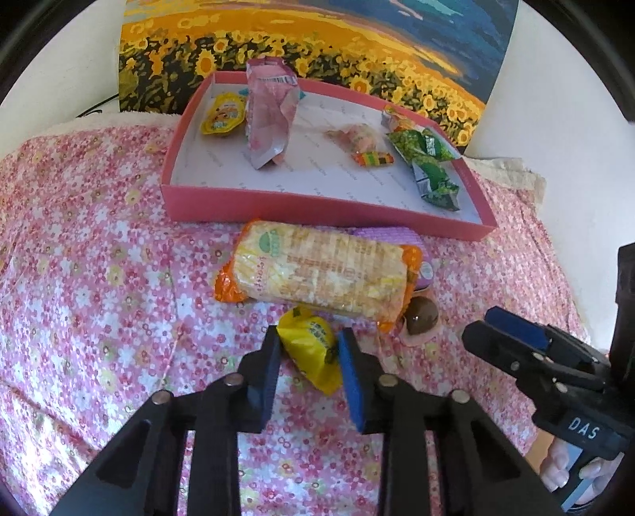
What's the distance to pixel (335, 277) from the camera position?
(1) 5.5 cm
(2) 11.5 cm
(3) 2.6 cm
(2) 11.5 cm

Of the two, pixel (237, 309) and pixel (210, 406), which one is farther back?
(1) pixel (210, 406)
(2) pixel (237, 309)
(2) pixel (237, 309)

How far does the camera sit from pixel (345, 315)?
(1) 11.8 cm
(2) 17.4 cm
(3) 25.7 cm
(1) 11.8 cm

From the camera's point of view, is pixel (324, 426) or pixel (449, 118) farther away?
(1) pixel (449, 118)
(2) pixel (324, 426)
(1) pixel (449, 118)

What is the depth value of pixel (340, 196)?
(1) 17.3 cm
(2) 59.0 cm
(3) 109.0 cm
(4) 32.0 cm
(1) 17.3 cm

